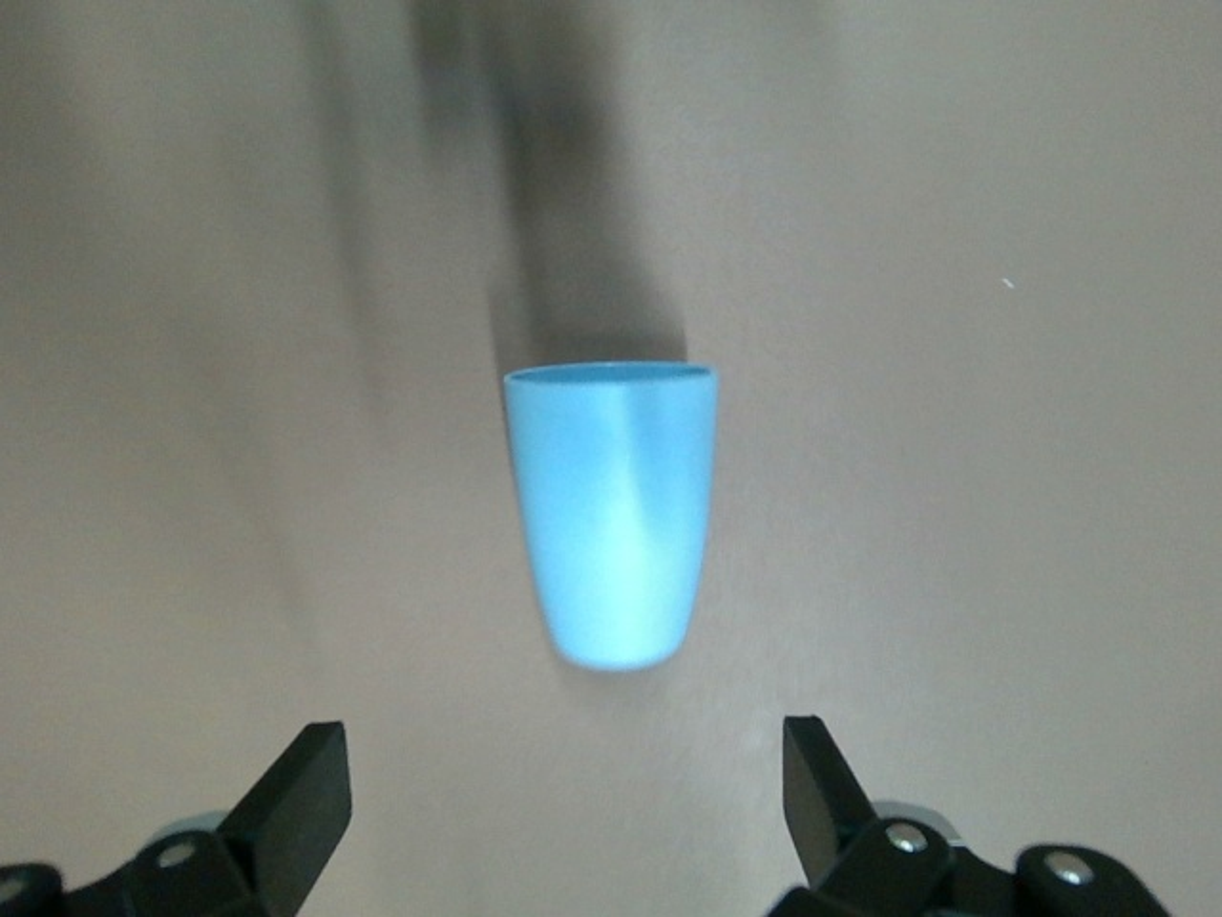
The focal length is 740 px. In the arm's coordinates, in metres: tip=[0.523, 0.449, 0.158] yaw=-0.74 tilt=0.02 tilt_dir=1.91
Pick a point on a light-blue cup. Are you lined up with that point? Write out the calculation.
Light-blue cup: at (608, 438)
Spot straight below the gripper: (585, 608)
Gap right in the picture ≈ 0.009 m
Gap up in the picture ≈ 0.060 m
Picture right, in the arm's axes = (cos(yaw), sin(yaw)) = (cos(-0.74), sin(-0.74)) = (0.738, -0.674)
Picture up, in the arm's axes = (-sin(yaw), cos(yaw)) = (0.674, 0.738)
Move = gap right × picture right + gap up × picture up = 0.009 × (0.738, -0.674) + 0.060 × (0.674, 0.738) = (0.047, 0.038) m
New position = tip + move = (0.523, 0.449) + (0.047, 0.038) = (0.570, 0.487) m
Length of the move = √(0.047² + 0.038²) = 0.060 m
Lined up (within 0.02 m)? 0.060 ≥ 0.02, so no
